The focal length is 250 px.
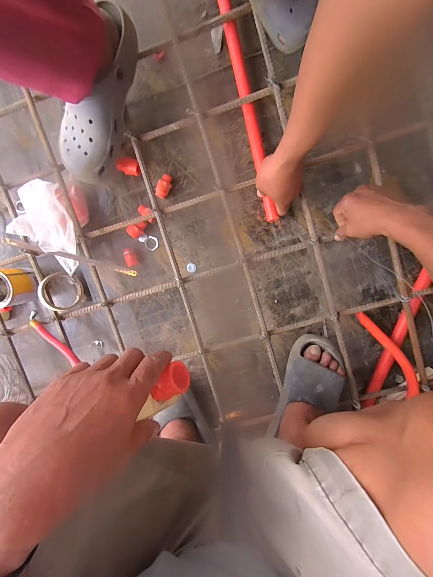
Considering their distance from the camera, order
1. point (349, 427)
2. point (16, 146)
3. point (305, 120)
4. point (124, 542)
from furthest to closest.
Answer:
point (16, 146), point (305, 120), point (124, 542), point (349, 427)

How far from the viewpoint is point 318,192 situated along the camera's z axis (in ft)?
1.80

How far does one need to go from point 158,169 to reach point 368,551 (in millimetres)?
635

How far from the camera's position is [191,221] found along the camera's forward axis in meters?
0.59

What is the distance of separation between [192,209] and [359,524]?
0.55 m

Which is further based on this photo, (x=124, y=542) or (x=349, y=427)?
(x=124, y=542)

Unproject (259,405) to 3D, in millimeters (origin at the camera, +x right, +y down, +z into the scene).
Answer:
(105, 285, 615)

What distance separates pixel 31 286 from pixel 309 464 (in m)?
0.66

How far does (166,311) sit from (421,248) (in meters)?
0.50

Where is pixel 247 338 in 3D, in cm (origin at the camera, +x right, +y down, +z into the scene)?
(6.9, 11.0, 55.6)

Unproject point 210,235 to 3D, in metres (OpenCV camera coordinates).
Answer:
(-0.015, -0.123, 0.588)

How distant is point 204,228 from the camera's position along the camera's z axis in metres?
0.59

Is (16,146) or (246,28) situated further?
(16,146)

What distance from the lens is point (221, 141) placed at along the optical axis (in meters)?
0.55

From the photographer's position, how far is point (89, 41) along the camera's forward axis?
0.36 metres

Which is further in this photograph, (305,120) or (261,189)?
(261,189)

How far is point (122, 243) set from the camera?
64.4cm

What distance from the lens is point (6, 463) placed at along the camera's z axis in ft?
0.53

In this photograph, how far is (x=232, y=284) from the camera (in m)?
0.59

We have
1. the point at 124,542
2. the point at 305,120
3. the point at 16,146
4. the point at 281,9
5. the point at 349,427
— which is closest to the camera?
the point at 349,427

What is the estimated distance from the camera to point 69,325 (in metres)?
0.64

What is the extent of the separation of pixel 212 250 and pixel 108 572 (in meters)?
0.52

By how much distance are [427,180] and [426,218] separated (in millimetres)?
293
